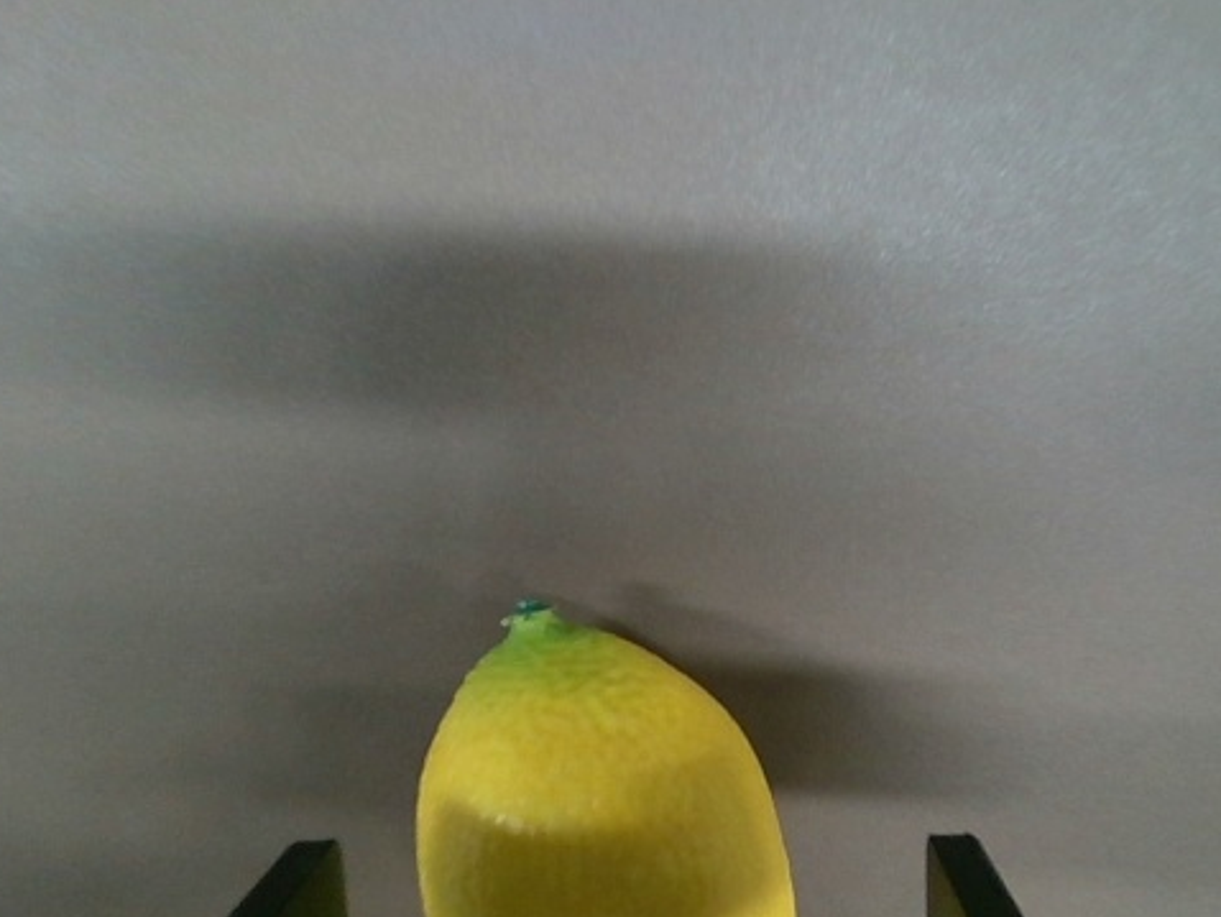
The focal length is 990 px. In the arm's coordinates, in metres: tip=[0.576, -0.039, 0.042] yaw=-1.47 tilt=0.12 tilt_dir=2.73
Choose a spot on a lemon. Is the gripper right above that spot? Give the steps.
Lemon: at (609, 874)
Going straight down, the gripper lands at: (638, 851)
Gap right in the image ≈ -0.004 m
Gap up in the image ≈ 0.003 m
Image right, in the arm's axes = (cos(yaw), sin(yaw)) = (cos(-1.47), sin(-1.47)) = (0.101, -0.995)
Image up, in the arm's axes = (-sin(yaw), cos(yaw)) = (0.995, 0.101)
Move = gap right × image right + gap up × image up = -0.004 × (0.101, -0.995) + 0.003 × (0.995, 0.101) = (0.003, 0.004) m
Goal = tip + move = (0.576, -0.039) + (0.003, 0.004) = (0.579, -0.035) m
Distance to move = √(0.003² + 0.004²) = 0.005 m
Lined up (within 0.02 m)? 0.005 < 0.02, so yes
